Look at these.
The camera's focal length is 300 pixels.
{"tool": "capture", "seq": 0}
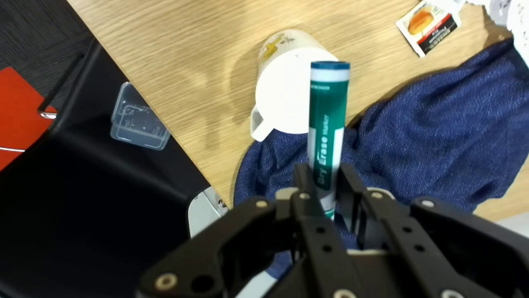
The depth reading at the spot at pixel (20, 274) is 50 centimeters.
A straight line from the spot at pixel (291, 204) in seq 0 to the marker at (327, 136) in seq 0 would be 4 centimeters long.
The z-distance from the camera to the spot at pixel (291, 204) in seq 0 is 12 centimeters.
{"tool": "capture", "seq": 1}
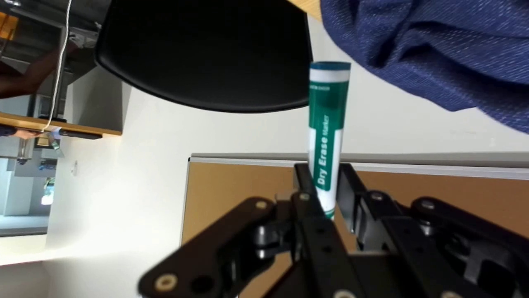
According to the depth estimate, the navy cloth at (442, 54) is 29 centimeters from the camera.
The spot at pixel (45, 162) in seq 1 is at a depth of 427 centimeters.
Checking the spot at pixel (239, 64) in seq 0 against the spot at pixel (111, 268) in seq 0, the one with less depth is the spot at pixel (239, 64) in seq 0.
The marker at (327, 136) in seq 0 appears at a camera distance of 15 centimeters.
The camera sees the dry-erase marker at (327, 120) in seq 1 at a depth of 14 centimeters.
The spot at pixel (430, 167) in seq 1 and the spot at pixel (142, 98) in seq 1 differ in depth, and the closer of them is the spot at pixel (430, 167) in seq 1.
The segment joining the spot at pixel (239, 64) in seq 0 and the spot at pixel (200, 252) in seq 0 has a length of 29 centimeters.
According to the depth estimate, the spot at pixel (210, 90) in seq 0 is 37 centimeters from the camera.
